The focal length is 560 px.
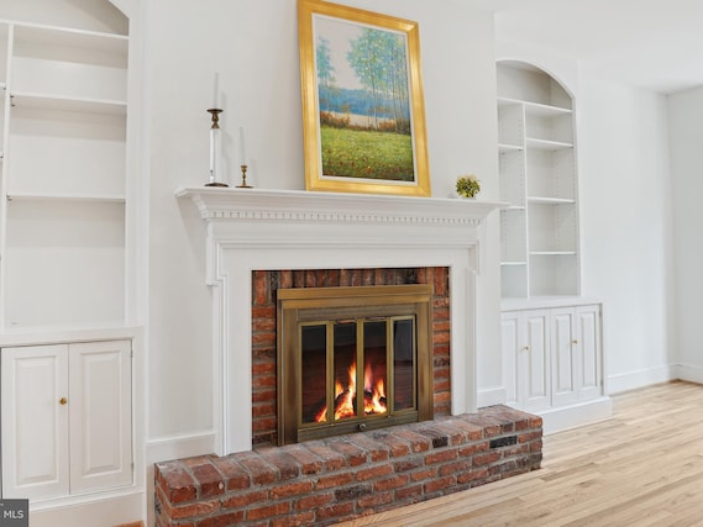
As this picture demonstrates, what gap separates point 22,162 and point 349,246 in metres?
1.74

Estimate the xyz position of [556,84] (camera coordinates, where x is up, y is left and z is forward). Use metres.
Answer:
(1.50, -1.71, 4.69)

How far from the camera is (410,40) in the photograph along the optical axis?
10.6 feet

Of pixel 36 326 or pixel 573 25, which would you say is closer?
pixel 36 326

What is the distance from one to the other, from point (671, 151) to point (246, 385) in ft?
16.0

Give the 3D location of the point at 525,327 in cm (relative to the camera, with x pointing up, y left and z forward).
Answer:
(-44, -120, 388)

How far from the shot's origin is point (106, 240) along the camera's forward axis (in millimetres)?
2987

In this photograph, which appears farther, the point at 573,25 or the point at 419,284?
the point at 573,25

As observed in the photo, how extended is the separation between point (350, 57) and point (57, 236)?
1.83 m

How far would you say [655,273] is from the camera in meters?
5.39

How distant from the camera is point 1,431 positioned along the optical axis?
2.46 m

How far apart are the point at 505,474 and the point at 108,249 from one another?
253cm

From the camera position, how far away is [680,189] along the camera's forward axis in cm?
548

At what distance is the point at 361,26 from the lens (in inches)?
122

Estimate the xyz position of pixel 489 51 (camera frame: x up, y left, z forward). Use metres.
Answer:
(1.36, -0.88, 3.58)

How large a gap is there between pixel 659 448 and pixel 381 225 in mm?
2357

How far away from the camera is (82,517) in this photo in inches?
102

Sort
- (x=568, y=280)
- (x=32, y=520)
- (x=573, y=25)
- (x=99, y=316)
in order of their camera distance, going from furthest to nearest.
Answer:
(x=568, y=280), (x=573, y=25), (x=99, y=316), (x=32, y=520)

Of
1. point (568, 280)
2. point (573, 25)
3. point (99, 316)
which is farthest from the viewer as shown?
point (568, 280)

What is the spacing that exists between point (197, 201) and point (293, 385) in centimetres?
103

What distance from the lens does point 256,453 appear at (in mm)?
2683

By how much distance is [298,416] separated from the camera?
2.84m
